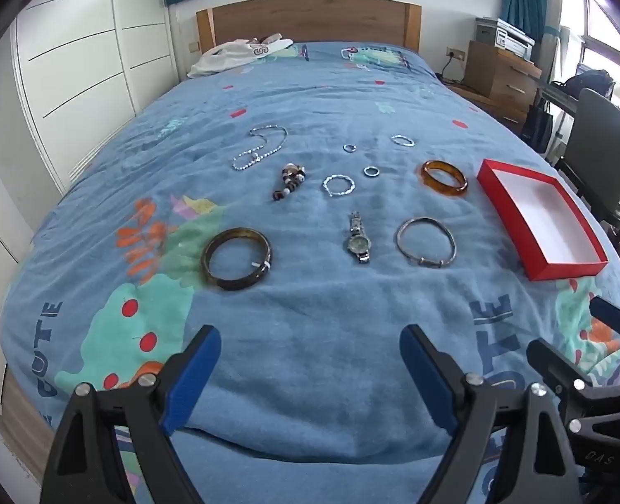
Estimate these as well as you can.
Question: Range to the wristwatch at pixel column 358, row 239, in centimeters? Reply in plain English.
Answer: The range from the camera to the wristwatch at pixel column 358, row 239 is 26.6 cm.

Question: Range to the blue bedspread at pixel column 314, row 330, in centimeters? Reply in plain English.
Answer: The range from the camera to the blue bedspread at pixel column 314, row 330 is 20.5 cm.

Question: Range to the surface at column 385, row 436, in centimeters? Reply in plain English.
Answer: The range from the camera to the surface at column 385, row 436 is 15.4 cm.

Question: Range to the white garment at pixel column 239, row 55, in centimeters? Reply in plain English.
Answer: The range from the camera to the white garment at pixel column 239, row 55 is 107.1 cm.

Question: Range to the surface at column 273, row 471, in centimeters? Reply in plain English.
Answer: The range from the camera to the surface at column 273, row 471 is 13.1 cm.

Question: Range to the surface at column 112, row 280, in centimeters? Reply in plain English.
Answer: The range from the camera to the surface at column 112, row 280 is 24.3 cm.

